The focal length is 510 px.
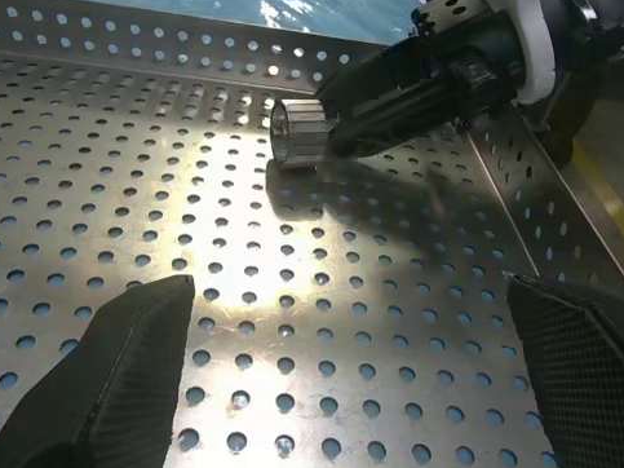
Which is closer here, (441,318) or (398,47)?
(441,318)

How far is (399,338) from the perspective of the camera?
20.2cm

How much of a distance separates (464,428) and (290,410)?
62mm

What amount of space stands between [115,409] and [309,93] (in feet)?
0.990

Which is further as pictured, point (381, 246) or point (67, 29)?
point (67, 29)

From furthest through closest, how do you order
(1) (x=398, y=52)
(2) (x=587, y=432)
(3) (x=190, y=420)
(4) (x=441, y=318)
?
(1) (x=398, y=52)
(4) (x=441, y=318)
(3) (x=190, y=420)
(2) (x=587, y=432)

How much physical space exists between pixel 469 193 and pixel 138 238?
0.180 m

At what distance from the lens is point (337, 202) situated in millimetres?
261

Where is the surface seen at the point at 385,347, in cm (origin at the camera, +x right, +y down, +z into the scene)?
(2.8, 4.4, 19.6)

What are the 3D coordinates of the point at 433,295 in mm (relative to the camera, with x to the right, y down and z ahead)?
(52, 27, 221)

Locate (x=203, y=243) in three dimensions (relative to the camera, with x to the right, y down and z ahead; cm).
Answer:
(-4.8, 0.5, 22.3)

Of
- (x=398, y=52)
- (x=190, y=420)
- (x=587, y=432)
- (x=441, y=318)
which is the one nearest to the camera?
(x=587, y=432)

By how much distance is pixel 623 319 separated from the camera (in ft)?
0.252

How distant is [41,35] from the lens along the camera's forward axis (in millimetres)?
319

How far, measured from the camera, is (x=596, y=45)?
0.800 feet

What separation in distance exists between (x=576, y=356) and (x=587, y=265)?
0.158 m

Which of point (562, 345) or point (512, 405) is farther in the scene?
point (512, 405)

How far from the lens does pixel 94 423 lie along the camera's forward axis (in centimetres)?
6.0

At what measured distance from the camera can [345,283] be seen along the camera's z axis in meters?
0.218

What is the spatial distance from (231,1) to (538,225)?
35.6cm

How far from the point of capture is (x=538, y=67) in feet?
0.770

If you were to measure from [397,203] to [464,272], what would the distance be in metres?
0.053

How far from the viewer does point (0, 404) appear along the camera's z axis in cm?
15.1
